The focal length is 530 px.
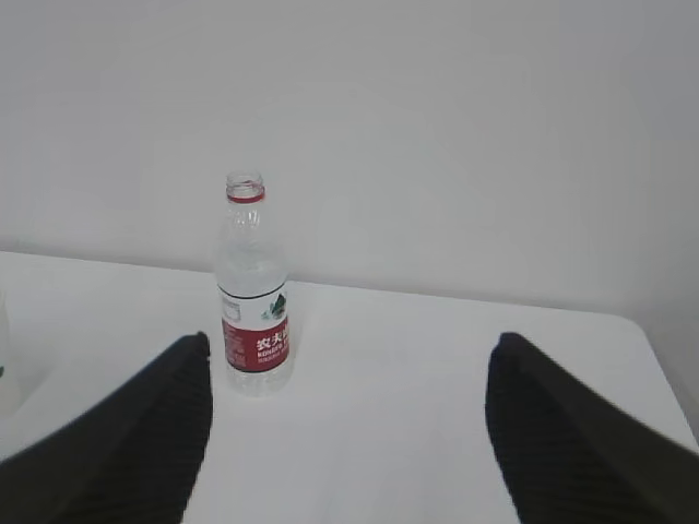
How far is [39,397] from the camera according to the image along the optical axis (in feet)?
1.67

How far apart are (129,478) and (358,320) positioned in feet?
1.82

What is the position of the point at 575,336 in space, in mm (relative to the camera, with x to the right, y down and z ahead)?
(253, 107, 612)

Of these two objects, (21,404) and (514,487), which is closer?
(514,487)

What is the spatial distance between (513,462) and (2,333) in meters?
0.48

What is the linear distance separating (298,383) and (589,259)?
0.37m

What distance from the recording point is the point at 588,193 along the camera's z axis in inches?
23.28

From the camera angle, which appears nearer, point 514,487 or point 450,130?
point 514,487

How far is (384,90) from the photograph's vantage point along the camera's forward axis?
560 mm

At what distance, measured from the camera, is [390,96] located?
56.3cm

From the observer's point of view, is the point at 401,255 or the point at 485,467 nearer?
the point at 485,467

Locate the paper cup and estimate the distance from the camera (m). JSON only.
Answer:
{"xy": [6, 372], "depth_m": 0.471}

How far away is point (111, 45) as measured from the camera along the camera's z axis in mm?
568

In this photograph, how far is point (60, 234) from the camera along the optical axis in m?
0.71

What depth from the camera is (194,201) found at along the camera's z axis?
66.2 centimetres

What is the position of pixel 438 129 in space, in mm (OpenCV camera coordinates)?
(93, -122, 576)

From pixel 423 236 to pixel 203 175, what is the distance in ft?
0.90

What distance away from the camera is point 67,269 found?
2.237 feet
